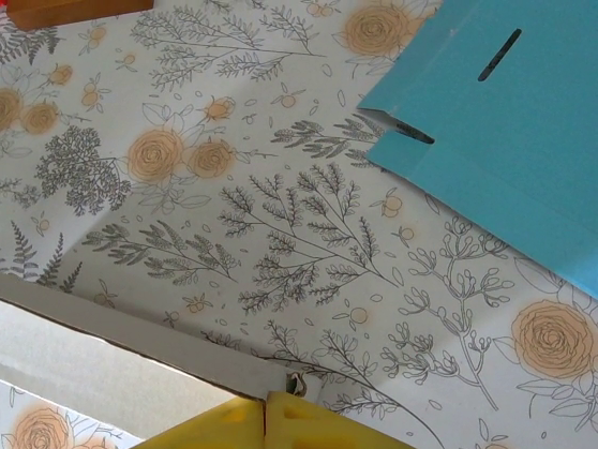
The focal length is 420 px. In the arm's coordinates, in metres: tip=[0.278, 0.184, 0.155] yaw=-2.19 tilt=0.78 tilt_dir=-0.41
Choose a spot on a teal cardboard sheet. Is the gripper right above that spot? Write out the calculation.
Teal cardboard sheet: at (510, 155)
Going straight down, the gripper lands at: (315, 404)
Gap right in the image ≈ 0.114 m
Gap up in the image ≈ 0.124 m
Image right, in the arm's axes = (cos(yaw), sin(yaw)) = (cos(-2.19), sin(-2.19)) = (-0.580, -0.814)
Image up, in the arm's axes = (-sin(yaw), cos(yaw)) = (0.814, -0.580)
Move = gap right · image right + gap up · image up = 0.114 · (-0.580, -0.814) + 0.124 · (0.814, -0.580) = (0.035, -0.165) m
Target = tip + move = (0.278, 0.184) + (0.035, -0.165) = (0.313, 0.019) m
Distance to move = √(0.035² + (-0.165)²) = 0.169 m
Lined up (within 0.02 m)? 0.169 ≥ 0.02, so no
